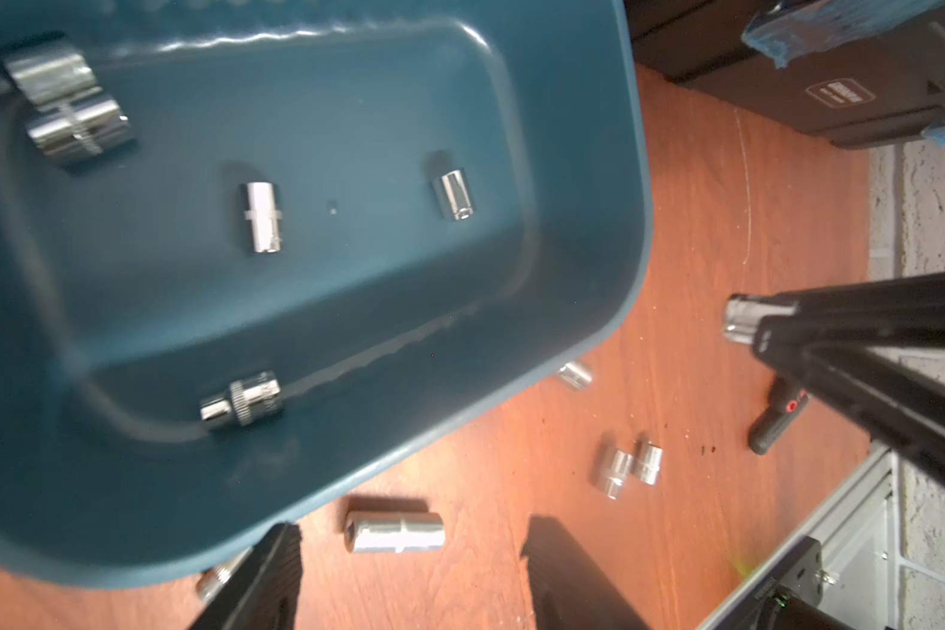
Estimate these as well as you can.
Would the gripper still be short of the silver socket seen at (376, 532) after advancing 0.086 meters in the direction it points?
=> no
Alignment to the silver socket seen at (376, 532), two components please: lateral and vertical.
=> 0.020 meters to the left; 0.086 meters down
